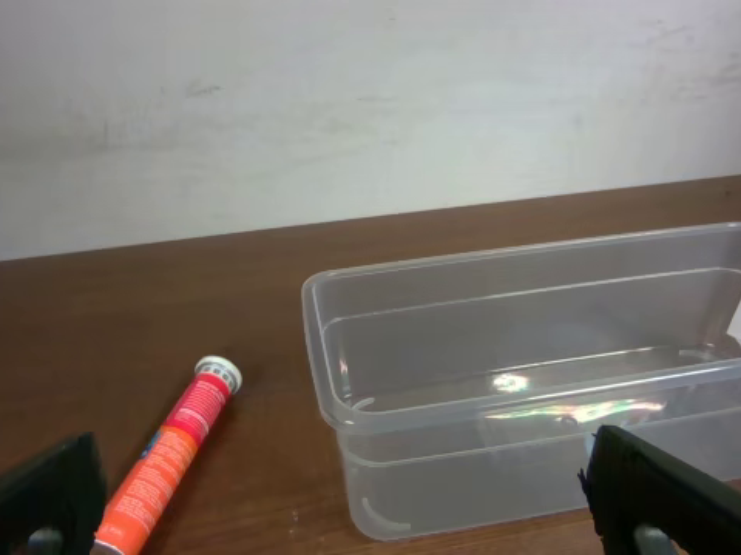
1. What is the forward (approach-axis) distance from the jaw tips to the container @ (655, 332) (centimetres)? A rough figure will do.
Still 25 cm.
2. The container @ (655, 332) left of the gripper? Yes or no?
No
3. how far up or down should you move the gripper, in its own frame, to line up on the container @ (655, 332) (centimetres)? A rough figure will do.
Shift 13 cm down.
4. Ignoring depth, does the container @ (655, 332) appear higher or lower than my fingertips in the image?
In the image, the container @ (655, 332) appears higher than the fingertips.
